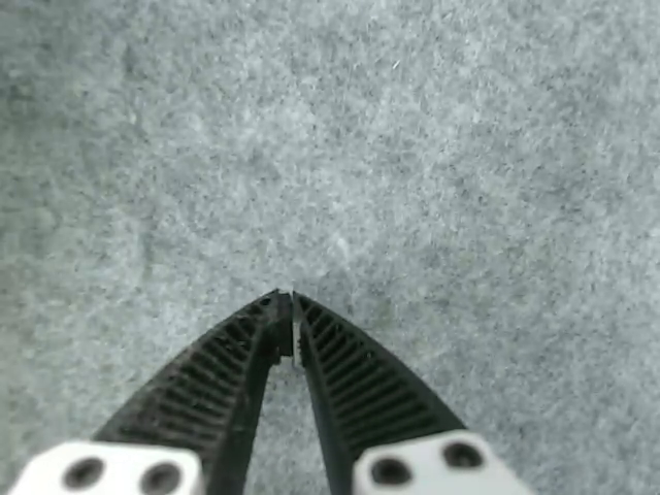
What's the depth of the point at x=543, y=271 in this frame? Round it. Reply in plain English.

Around 0.15 m.

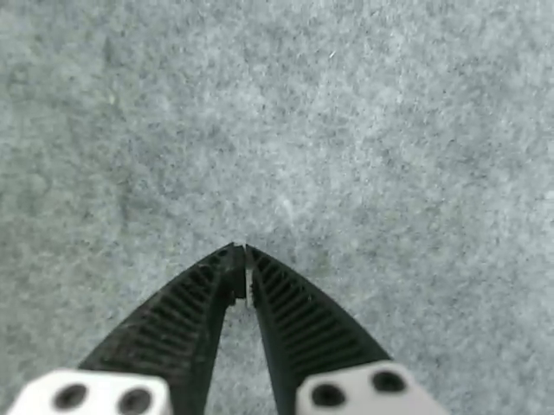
What's the depth of the point at x=451, y=178 in this frame? Round it. Reply in plain English.

Around 0.15 m.

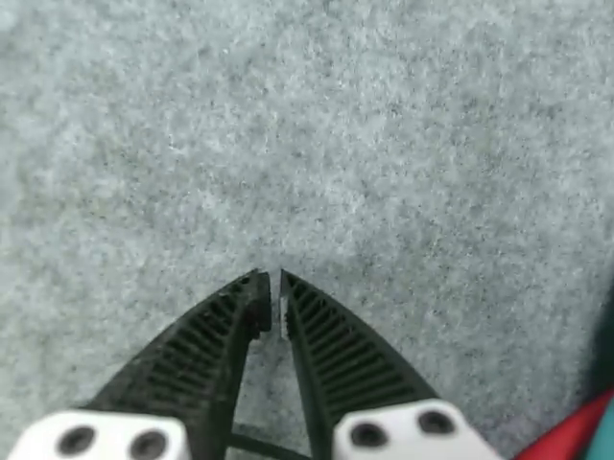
What's the depth of the point at x=444, y=284 in this frame? Round it. Reply in plain English.

Around 0.15 m.

